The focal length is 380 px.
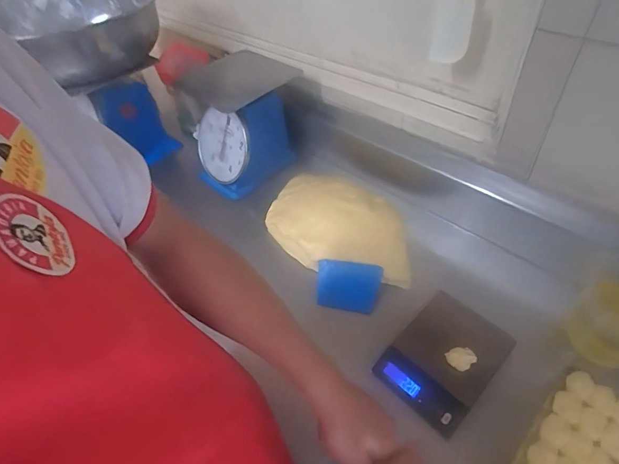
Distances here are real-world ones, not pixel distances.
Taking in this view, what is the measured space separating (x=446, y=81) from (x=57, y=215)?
0.778 meters

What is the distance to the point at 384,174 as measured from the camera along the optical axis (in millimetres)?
983

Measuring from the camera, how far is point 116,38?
945 millimetres

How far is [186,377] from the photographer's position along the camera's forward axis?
1.004 feet

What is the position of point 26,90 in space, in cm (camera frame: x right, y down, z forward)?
(-18.0, -9.1, 26.0)

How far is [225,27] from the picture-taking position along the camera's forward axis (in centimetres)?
123.9

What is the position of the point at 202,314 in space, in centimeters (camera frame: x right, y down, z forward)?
(-11.5, 9.0, 42.4)

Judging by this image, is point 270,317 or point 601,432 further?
point 601,432

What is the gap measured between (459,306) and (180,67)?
1.047 m

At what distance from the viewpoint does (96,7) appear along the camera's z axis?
112.6 cm

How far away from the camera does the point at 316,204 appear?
33.73 inches

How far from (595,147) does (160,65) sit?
114.3cm

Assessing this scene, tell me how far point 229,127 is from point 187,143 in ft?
1.093

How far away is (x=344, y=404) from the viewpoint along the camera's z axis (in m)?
0.400

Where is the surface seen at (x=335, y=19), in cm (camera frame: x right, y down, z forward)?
(7.7, -58.4, 103.3)

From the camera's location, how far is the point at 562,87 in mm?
585

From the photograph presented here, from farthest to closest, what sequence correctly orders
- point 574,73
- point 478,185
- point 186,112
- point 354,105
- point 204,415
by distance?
point 186,112 → point 354,105 → point 478,185 → point 574,73 → point 204,415

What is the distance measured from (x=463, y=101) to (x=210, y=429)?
766 mm

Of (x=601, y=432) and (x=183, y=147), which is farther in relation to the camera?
(x=183, y=147)

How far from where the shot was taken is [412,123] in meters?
0.831

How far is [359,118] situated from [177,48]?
25.51 inches

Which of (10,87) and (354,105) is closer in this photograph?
(10,87)

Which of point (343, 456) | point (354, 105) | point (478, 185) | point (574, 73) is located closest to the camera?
point (343, 456)
